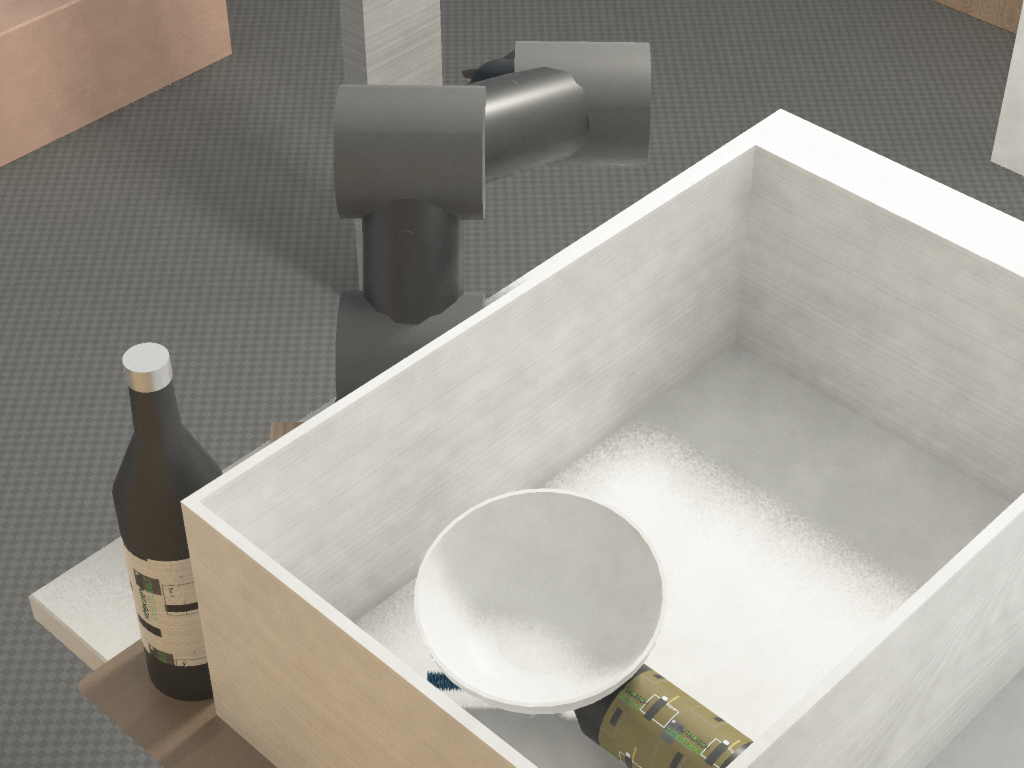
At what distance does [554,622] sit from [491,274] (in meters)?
1.752

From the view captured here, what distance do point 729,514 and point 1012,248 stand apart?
47.8 centimetres

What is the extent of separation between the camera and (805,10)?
12.093 ft

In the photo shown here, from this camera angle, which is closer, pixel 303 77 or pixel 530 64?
pixel 530 64

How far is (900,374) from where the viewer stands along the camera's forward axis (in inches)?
59.74

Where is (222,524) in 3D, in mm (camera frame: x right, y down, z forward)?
(-187, 91, 1178)

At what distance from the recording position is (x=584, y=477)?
152.2 centimetres

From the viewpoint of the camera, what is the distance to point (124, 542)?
1.261 meters

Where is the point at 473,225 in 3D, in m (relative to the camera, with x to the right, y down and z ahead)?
(-0.066, -0.272, 3.133)

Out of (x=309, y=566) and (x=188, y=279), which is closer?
(x=309, y=566)

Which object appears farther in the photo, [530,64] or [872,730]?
[530,64]

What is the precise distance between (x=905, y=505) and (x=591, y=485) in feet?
0.847

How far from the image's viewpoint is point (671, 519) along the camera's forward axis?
1485 millimetres

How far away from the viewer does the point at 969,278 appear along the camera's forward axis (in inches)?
55.62

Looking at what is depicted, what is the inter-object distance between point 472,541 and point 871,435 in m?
0.415

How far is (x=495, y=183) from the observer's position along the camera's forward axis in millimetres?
3228

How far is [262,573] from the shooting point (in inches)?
45.49
